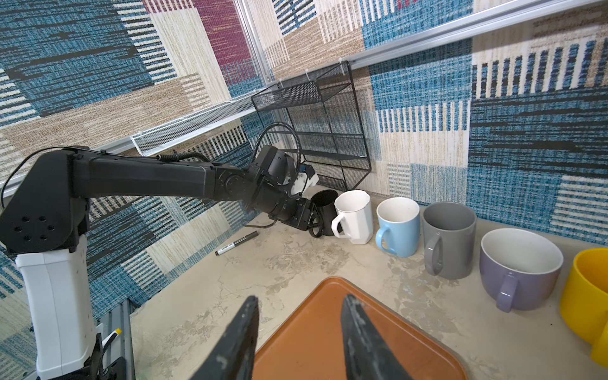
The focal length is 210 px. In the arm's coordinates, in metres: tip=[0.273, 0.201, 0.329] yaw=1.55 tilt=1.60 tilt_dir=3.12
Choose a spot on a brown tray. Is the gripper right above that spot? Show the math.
Brown tray: at (302, 352)
Spot straight below the gripper: below the image
Offset right in the image ≈ -0.086 m
Offset up in the image ≈ 0.160 m
Image right, in the arm's axes = (cos(yaw), sin(yaw)) = (cos(1.55), sin(1.55)) = (0.021, 1.000)
Image up, in the arm's axes = (-sin(yaw), cos(yaw)) = (-1.000, 0.021)
Move = offset right · image right + offset up · image up = -0.086 · (0.021, 1.000) + 0.160 · (-1.000, 0.021) = (-0.162, -0.083) m
Target = tip + move = (0.273, 0.201) + (-0.162, -0.083) = (0.111, 0.118) m
Length of the move = √((-0.162)² + (-0.083)²) = 0.182 m
Lined up (within 0.02 m)? 0.182 ≥ 0.02, so no
